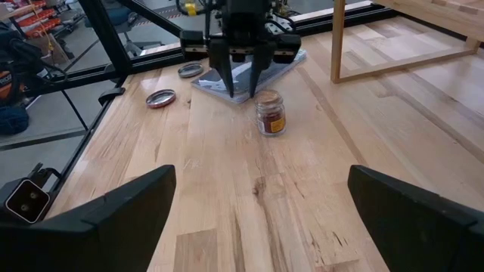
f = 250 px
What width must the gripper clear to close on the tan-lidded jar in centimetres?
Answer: 3.7 cm
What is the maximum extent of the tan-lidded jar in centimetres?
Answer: 6.5 cm
